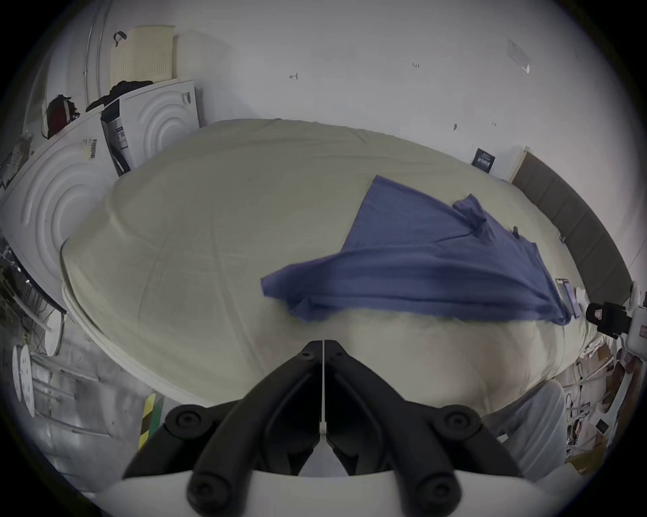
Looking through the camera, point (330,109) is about 34.3 in away.
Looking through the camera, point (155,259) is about 8.9 in away.
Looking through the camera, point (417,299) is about 9.0 in away.
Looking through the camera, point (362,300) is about 8.9 in away.
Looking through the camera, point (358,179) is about 16.3 in away.
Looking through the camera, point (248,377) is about 6.2 in away.
